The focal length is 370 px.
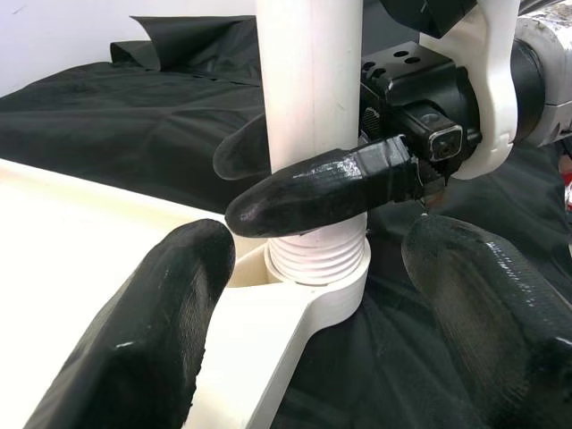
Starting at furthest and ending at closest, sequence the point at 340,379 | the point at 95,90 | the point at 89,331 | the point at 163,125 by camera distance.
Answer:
1. the point at 95,90
2. the point at 163,125
3. the point at 340,379
4. the point at 89,331

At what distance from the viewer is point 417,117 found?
0.444ft

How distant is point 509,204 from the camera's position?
9.61 inches

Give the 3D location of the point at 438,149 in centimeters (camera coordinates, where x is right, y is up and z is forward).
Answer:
(5.4, 2.3, 12.9)

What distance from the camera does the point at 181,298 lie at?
0.212ft

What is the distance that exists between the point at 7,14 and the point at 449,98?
593 mm

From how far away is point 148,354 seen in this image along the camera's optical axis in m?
0.06

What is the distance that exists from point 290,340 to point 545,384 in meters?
0.12

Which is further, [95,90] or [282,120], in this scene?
[95,90]

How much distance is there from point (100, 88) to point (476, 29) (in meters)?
0.45

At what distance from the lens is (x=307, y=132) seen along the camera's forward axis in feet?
0.45

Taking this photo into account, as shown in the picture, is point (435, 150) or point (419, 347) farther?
point (419, 347)

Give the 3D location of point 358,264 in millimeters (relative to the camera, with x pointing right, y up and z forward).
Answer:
(37, -26, 190)

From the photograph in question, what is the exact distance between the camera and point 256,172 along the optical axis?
19.7cm

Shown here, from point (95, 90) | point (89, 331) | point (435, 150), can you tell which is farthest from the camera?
point (95, 90)

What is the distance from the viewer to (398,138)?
0.428 ft

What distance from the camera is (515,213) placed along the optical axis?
0.24 metres

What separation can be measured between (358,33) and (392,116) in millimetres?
34

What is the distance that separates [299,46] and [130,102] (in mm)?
358

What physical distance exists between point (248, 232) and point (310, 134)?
0.04 m

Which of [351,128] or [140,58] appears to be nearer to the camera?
[351,128]

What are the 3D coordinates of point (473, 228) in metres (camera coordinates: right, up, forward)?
(0.041, -0.003, 0.079)

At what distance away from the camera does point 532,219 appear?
23.4 centimetres
